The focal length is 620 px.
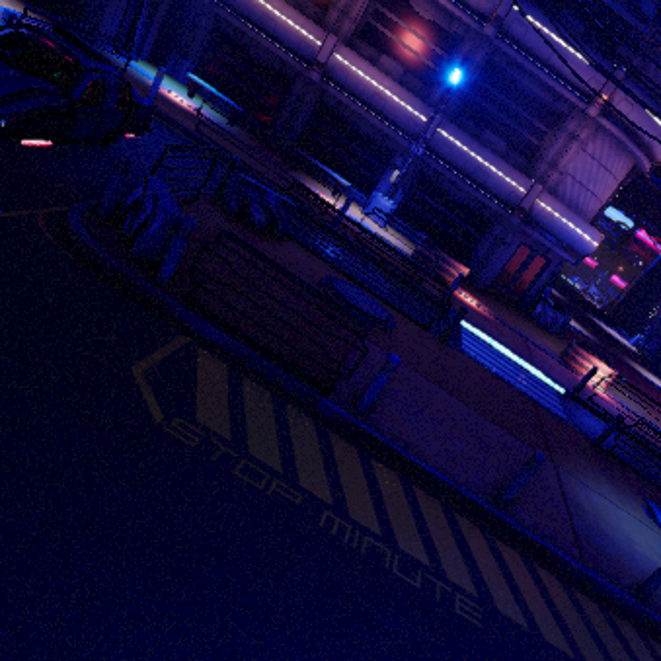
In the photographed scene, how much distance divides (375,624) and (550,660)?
8.84 ft

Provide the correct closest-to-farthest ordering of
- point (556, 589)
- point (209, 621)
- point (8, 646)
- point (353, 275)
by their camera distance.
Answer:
point (8, 646)
point (209, 621)
point (556, 589)
point (353, 275)

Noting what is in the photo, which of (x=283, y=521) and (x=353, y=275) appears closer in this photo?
(x=283, y=521)

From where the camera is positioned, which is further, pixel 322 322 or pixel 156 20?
pixel 156 20

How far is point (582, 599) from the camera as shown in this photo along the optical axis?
871 centimetres

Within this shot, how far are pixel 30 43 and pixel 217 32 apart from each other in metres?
18.0

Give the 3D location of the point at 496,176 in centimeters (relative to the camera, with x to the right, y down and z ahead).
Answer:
(670, -586, 2622)

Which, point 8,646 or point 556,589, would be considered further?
point 556,589

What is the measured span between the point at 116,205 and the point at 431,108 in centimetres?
1790

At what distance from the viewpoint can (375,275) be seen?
19565mm

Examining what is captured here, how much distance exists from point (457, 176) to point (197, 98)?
10956 mm

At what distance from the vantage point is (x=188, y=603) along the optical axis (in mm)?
4952

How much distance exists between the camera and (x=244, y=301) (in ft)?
36.5

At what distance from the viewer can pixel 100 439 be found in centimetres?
623

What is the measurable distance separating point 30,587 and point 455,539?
18.5 ft

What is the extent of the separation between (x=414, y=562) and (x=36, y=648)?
4.49m

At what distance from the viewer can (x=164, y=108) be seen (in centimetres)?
2187

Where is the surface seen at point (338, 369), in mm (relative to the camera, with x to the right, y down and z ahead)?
(153, 751, 10776)

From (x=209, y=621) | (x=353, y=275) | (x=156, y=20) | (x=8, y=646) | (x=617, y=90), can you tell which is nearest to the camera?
(x=8, y=646)

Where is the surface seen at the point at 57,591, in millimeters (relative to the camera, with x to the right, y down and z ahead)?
(-2024, 1955, 4450)

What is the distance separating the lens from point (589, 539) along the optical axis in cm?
1040

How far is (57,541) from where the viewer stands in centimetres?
486

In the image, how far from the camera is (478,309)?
78.3ft
